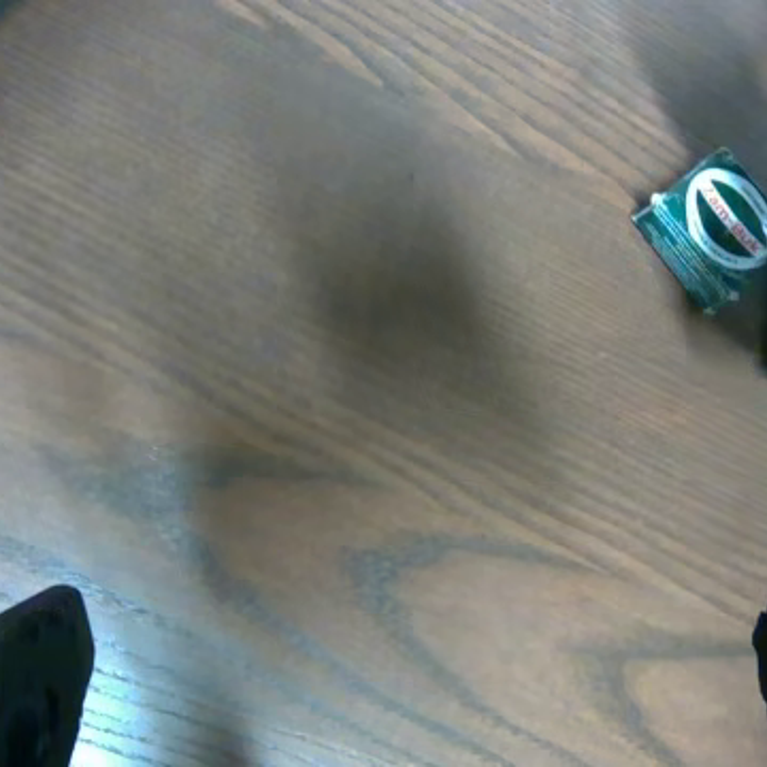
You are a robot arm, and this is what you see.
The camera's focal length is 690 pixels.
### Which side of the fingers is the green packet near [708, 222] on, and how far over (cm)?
14.2 to the right

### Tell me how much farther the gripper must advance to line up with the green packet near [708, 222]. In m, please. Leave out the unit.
0.269

